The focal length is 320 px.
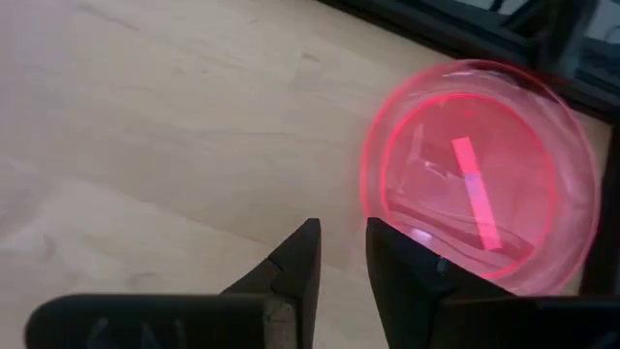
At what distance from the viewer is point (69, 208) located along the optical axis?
176mm

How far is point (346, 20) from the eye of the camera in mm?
204

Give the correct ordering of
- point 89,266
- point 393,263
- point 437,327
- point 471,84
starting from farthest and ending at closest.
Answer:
point 471,84, point 89,266, point 393,263, point 437,327

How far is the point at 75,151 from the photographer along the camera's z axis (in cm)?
18.0

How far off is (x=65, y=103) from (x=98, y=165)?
4.2 cm

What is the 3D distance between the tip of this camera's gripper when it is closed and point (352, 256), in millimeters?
87

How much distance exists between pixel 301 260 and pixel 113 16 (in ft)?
0.670

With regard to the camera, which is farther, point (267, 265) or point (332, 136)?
point (332, 136)

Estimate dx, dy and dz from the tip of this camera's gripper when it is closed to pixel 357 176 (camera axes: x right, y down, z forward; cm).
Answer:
(1.8, -1.8, 8.6)

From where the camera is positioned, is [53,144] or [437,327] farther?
[53,144]

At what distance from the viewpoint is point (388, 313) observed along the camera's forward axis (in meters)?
0.083

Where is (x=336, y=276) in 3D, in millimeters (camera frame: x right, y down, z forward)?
(15, 60, 187)

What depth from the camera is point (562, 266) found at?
19.1cm

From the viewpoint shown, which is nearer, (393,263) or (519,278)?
(393,263)

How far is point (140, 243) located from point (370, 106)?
0.528 ft

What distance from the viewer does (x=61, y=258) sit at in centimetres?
17.3

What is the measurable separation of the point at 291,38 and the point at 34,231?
0.614 ft

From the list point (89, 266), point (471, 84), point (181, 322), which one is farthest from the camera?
point (471, 84)

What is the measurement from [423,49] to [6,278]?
28.0 centimetres

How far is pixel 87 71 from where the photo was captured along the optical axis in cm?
18.5

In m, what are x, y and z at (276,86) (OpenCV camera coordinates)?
(-0.022, -0.056, 0.196)

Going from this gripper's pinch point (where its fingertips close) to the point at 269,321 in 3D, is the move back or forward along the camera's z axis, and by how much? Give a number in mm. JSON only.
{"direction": "back", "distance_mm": 73}

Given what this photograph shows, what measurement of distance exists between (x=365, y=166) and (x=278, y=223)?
0.064m

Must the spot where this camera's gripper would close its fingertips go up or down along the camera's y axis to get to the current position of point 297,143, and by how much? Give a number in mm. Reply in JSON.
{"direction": "up", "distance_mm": 38}

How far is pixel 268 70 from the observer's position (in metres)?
0.196

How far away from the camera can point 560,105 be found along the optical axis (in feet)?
0.653

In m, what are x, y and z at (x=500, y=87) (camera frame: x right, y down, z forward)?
(0.120, -0.056, 0.198)
